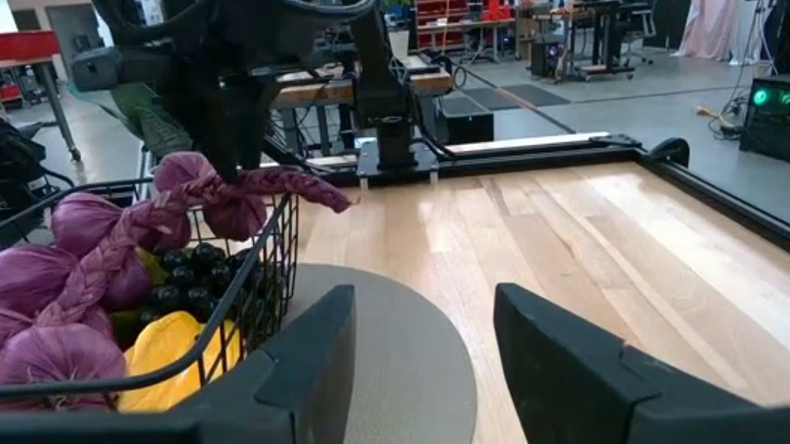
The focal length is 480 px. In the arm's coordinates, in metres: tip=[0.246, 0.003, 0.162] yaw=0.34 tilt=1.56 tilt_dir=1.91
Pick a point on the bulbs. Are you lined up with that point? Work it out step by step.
Bulbs: pixel (33, 280)
Spot straight below the gripper: below the image
Error right in the image ≈ -0.221 m
Error up in the image ≈ 0.147 m
Image right, in the arm's axes = (cos(yaw), sin(yaw)) = (cos(0.34), sin(0.34)) = (0.943, 0.333)
Image up, in the arm's axes = (-sin(yaw), cos(yaw)) = (-0.333, 0.943)
Move = error right × image right + error up × image up = -0.221 × (0.943, 0.333) + 0.147 × (-0.333, 0.943) = (-0.257, 0.065) m
New position = tip + move = (0.246, 0.003) + (-0.257, 0.065) = (-0.011, 0.068) m
Length of the move = √((-0.257)² + 0.065²) = 0.265 m
Lined up (within 0.02 m)? 0.265 ≥ 0.02, so no
